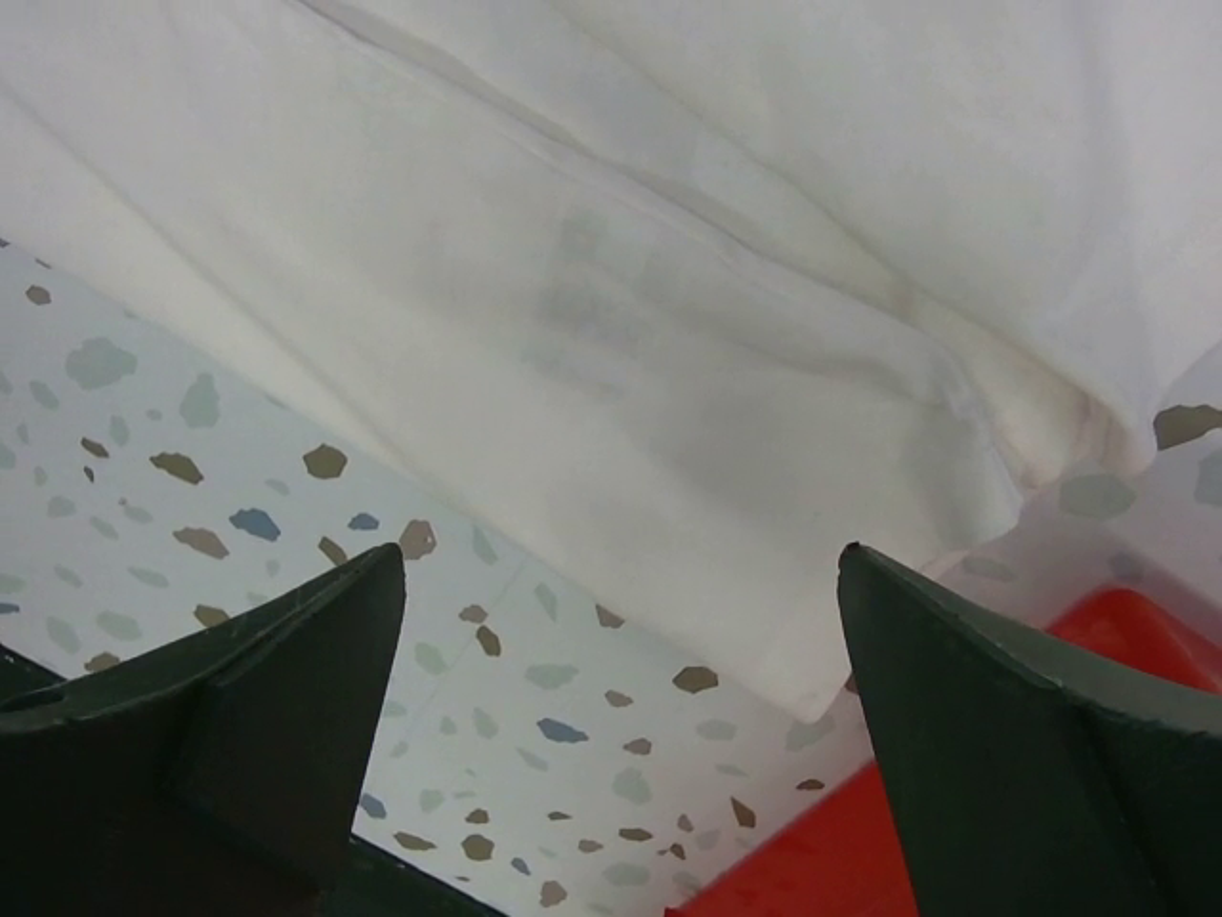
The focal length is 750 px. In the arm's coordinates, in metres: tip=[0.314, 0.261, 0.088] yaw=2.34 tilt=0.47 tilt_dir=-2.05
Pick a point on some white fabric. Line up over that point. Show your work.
White fabric: pixel (728, 291)
Where the gripper would land: (664, 423)
Gap right in the picture ≈ 0.016 m
Gap up in the picture ≈ 0.039 m
Picture right, in the arm's axes = (cos(yaw), sin(yaw)) = (cos(2.34), sin(2.34)) = (-0.696, 0.718)
Picture up, in the arm's axes = (-sin(yaw), cos(yaw)) = (-0.718, -0.696)
Move = gap right × picture right + gap up × picture up = 0.016 × (-0.696, 0.718) + 0.039 × (-0.718, -0.696) = (-0.039, -0.016) m
Target = tip + move = (0.314, 0.261) + (-0.039, -0.016) = (0.275, 0.245) m
Length of the move = √((-0.039)² + (-0.016)²) = 0.042 m
Already lined up (within 0.02 m)? 0.042 ≥ 0.02, so no
